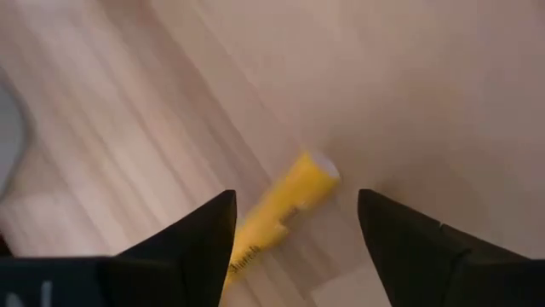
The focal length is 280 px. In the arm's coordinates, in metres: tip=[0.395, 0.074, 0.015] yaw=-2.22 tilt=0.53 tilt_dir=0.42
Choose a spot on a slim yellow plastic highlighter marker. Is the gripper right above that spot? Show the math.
Slim yellow plastic highlighter marker: at (281, 207)
Spot straight below the gripper: (306, 200)
Gap right in the picture: about -0.011 m
Gap up in the picture: about -0.004 m
Picture right, in the arm's axes = (cos(yaw), sin(yaw)) = (cos(-2.22), sin(-2.22)) = (-0.605, -0.797)
Picture up, in the arm's axes = (-sin(yaw), cos(yaw)) = (0.797, -0.605)
Move = gap right * picture right + gap up * picture up = -0.011 * (-0.605, -0.797) + (-0.004) * (0.797, -0.605) = (0.003, 0.011) m
Target = tip + move = (0.395, 0.074) + (0.003, 0.011) = (0.398, 0.085) m
Distance to move = sqrt(0.003^2 + 0.011^2) = 0.011 m
Lined up (within 0.02 m)? 0.011 < 0.02, so yes
